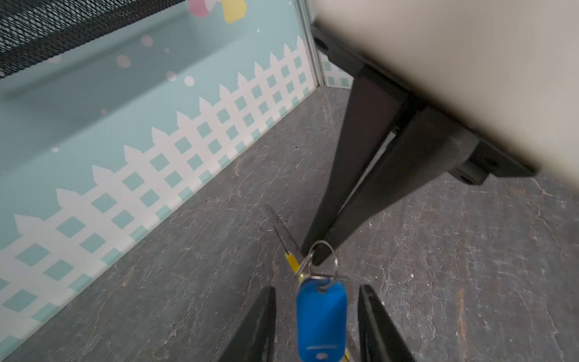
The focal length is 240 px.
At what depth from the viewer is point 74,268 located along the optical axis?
534mm

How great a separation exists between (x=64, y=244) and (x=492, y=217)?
73.4 centimetres

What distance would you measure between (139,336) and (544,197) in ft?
2.065

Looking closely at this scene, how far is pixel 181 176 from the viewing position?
2.037ft

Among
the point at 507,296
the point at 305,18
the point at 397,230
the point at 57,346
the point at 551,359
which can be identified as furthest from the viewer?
the point at 305,18

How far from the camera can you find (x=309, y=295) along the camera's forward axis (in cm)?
10.8

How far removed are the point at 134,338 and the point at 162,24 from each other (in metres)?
0.520

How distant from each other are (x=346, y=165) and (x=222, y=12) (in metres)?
0.620

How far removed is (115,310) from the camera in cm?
45.9

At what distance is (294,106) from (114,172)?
497 millimetres

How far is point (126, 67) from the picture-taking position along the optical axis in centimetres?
48.5

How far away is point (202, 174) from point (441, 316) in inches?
22.45

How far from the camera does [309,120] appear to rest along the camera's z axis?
2.193 ft

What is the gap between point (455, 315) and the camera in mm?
278

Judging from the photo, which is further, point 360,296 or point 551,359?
point 551,359

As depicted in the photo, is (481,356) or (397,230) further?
(397,230)

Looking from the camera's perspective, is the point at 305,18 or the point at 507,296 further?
the point at 305,18

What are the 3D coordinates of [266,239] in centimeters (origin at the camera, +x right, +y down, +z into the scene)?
(-3.6, 9.4, 44.7)

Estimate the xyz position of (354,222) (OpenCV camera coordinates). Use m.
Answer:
(0.027, 0.015, 0.099)

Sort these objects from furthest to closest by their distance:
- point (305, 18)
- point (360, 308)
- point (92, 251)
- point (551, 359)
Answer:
point (305, 18), point (92, 251), point (551, 359), point (360, 308)

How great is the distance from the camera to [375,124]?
0.084 metres

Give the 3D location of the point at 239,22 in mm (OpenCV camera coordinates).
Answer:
(-122, -368, 595)

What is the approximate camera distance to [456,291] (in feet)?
0.958
